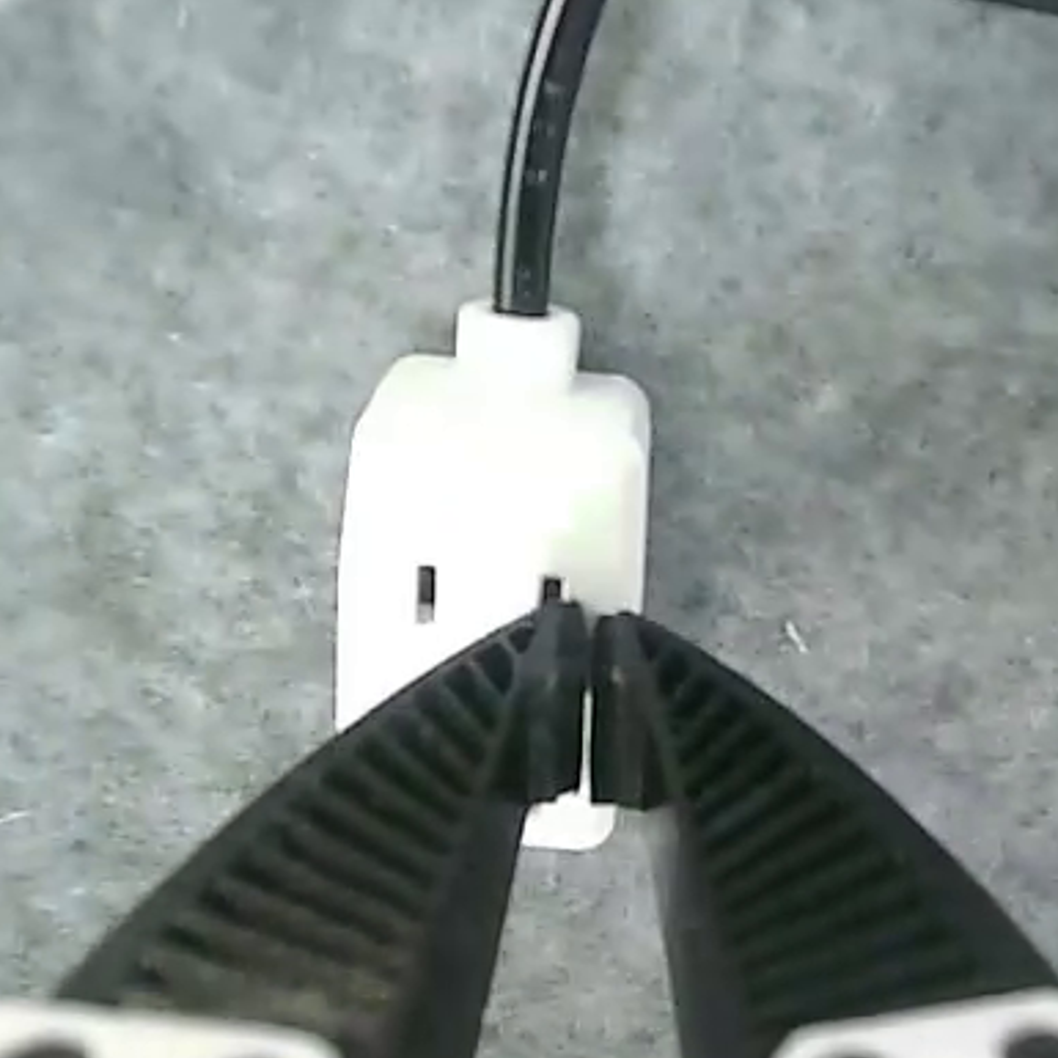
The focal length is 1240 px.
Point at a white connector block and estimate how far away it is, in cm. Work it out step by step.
Position in the image: (501, 460)
Edge pixels: (343, 512), (646, 523)
Size in pixels = √((646 - 343)² + (523 - 512)²) = 303 px
Actual size ≈ 3.1 cm
Distance = focal length · actual size / size in pixels = 1240 · 3.1 / 303 = 12.7 cm
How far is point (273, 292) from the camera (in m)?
0.131
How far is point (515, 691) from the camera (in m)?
0.111
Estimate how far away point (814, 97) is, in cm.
12.3
